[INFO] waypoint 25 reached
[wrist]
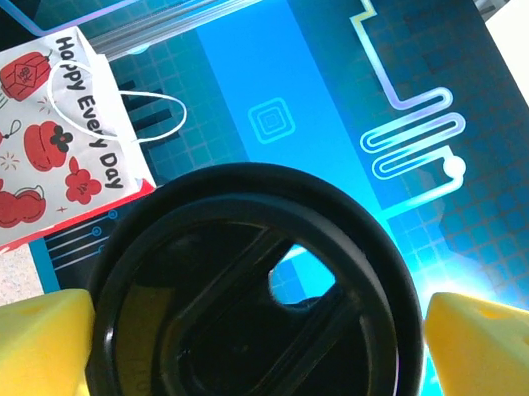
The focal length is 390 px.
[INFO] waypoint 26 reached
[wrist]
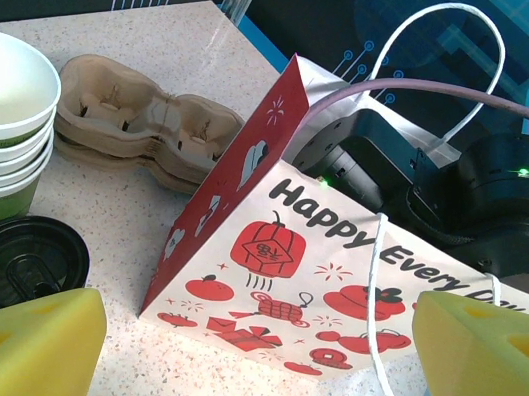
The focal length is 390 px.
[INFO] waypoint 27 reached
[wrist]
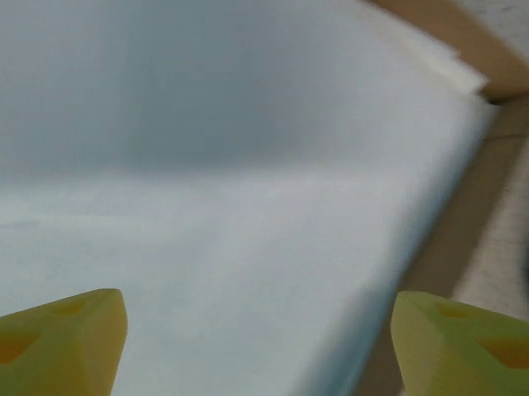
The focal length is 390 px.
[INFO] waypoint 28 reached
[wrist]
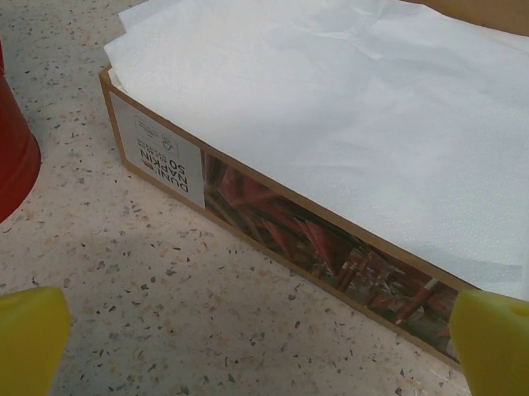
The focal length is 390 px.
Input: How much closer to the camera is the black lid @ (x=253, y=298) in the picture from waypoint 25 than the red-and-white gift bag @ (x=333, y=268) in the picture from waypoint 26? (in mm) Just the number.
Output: 159
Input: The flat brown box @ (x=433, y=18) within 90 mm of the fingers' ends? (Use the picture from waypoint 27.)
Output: no
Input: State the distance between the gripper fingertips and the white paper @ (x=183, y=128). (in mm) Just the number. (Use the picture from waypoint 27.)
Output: 84
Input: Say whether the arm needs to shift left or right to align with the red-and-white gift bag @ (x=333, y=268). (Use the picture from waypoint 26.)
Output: right
